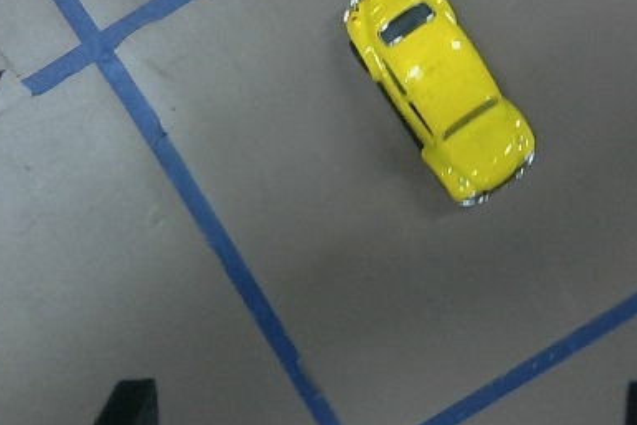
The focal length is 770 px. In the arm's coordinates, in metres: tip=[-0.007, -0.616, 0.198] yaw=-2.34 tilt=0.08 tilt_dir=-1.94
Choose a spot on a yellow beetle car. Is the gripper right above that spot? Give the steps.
Yellow beetle car: pixel (474, 138)
Spot straight below the gripper: (319, 215)
Error right in the image: about 0.066 m
Error up in the image: about 0.039 m
Image right, in the arm's axes = (cos(yaw), sin(yaw)) = (cos(-2.34), sin(-2.34)) = (-0.696, -0.718)
Image up, in the arm's axes = (-sin(yaw), cos(yaw)) = (0.718, -0.696)
Move = error right * image right + error up * image up = 0.066 * (-0.696, -0.718) + 0.039 * (0.718, -0.696) = (-0.018, -0.075) m
Target = tip + move = (-0.007, -0.616) + (-0.018, -0.075) = (-0.025, -0.691) m
Length of the move = sqrt((-0.018)^2 + (-0.075)^2) = 0.077 m
Lined up (within 0.02 m)? 0.077 >= 0.02, so no
